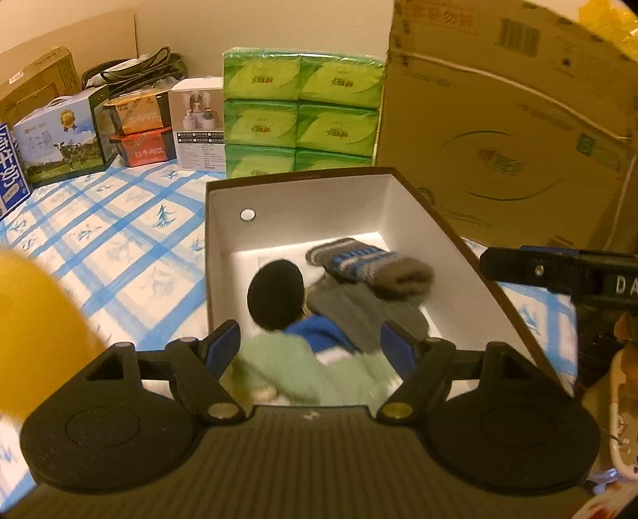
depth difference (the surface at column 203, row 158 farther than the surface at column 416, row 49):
0.24 metres
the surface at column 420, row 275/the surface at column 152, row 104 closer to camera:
the surface at column 420, row 275
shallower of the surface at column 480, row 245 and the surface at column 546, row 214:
the surface at column 546, row 214
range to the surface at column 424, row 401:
0.06 metres
